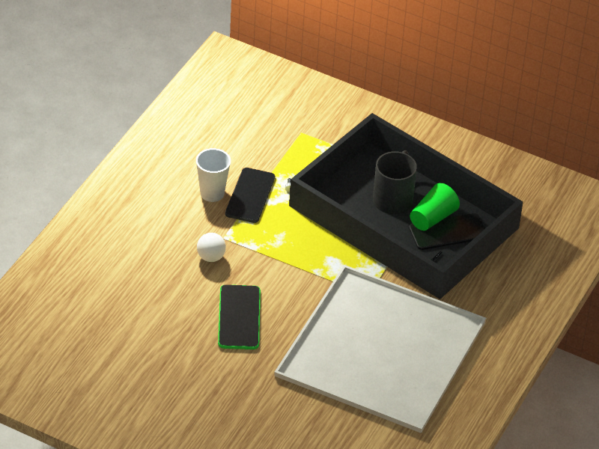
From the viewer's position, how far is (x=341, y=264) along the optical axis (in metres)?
4.984

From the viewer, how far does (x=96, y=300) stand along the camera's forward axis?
16.041 feet

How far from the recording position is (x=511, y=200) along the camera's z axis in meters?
5.026

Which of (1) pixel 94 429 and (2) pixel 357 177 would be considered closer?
(1) pixel 94 429

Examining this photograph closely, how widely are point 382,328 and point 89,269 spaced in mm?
580

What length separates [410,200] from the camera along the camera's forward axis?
5080 mm

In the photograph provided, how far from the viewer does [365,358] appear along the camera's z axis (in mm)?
4810

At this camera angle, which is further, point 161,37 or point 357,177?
point 161,37

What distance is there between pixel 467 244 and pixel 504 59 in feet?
1.432

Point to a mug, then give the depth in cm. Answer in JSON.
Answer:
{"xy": [394, 182], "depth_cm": 502.0}

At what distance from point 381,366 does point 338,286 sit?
218mm

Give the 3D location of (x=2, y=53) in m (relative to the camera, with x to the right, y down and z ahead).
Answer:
(-0.735, -0.423, 6.317)

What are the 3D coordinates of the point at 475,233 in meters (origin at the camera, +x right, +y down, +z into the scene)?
(0.348, 0.019, 5.045)

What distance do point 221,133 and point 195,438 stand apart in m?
0.811

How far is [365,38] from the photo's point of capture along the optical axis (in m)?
5.389

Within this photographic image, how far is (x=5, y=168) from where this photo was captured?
6032 millimetres

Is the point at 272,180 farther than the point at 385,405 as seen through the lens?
Yes

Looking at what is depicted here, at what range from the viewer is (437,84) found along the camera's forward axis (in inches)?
211.53
